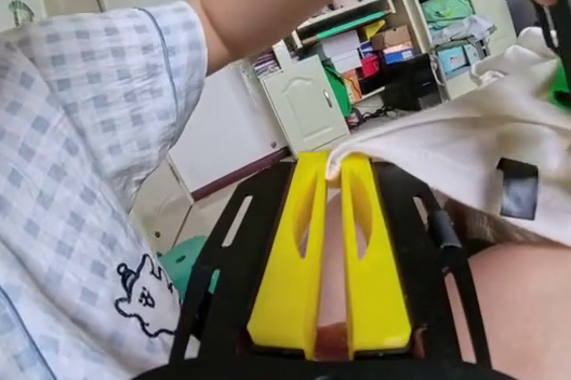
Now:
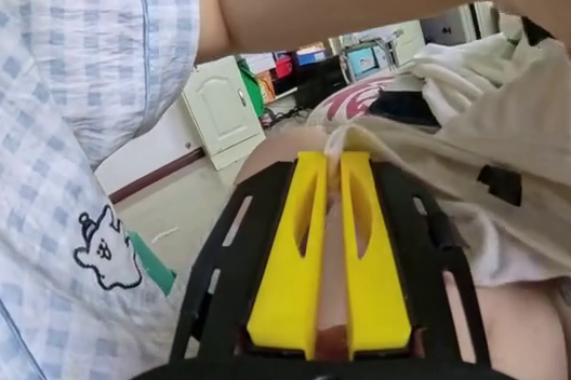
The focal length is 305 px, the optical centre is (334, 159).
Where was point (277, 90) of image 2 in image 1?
[363, 89]
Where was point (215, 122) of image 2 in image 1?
[300, 123]
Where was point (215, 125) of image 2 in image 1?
[300, 126]
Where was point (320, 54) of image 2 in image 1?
[408, 52]
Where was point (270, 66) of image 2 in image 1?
[356, 65]
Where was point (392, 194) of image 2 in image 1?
on the gripper
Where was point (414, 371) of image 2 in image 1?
on the gripper
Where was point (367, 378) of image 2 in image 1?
on the gripper
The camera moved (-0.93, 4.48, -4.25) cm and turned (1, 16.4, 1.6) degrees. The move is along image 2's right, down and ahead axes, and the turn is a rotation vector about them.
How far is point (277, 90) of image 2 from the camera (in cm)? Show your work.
In image 1: (363, 89)
Lens distortion: small
Corrected for the turn = (363, 89) rotated by (-1, -16.4, -1.6) degrees = (273, 94)
Shift in x = 273 - 277 = -4 px, too small to triangulate
Estimated depth ≈ 235.5 cm
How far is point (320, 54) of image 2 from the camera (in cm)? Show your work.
In image 1: (408, 52)
Lens distortion: small
Corrected for the turn = (408, 52) rotated by (-1, -16.4, -1.6) degrees = (316, 60)
Shift in y = 60 - 54 = 6 px, too small to triangulate
Estimated depth ≈ 213.7 cm
